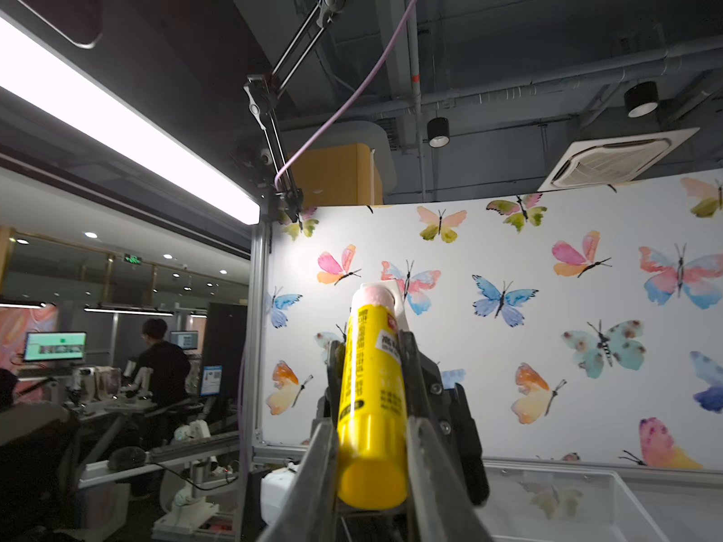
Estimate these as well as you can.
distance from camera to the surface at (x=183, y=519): 1.109 m.
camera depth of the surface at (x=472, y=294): 0.703 m.
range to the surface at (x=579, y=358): 0.629 m.
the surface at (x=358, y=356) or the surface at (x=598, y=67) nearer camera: The surface at (x=358, y=356).
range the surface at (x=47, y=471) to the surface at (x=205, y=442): 2.136 m.
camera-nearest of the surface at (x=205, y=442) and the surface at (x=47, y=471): The surface at (x=205, y=442).
